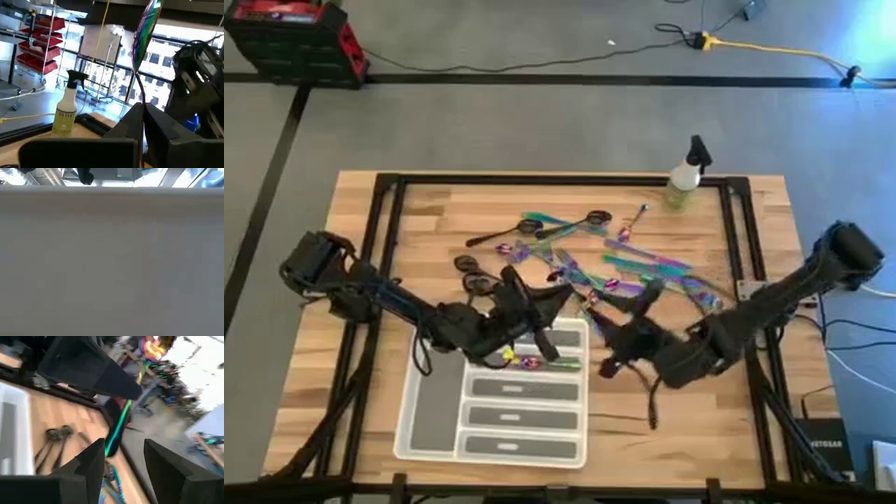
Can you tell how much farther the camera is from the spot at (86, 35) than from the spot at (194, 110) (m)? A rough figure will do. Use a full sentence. How much farther the spot at (86, 35) is than the spot at (194, 110) from the camera: 3.4 m.
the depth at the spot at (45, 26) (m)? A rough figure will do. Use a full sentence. From where the picture was taken, the spot at (45, 26) is about 3.3 m away.
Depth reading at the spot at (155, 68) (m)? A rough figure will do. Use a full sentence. The spot at (155, 68) sits 3.1 m from the camera.
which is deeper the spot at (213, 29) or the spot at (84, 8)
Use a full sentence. Of the spot at (213, 29) and the spot at (84, 8), the one farther from the camera is the spot at (84, 8).
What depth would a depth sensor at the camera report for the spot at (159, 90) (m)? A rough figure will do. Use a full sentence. The spot at (159, 90) appears at a camera distance of 3.1 m.
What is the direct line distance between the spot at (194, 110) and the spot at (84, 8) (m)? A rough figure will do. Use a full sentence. The segment joining the spot at (194, 110) and the spot at (84, 8) has a length of 3.8 m.
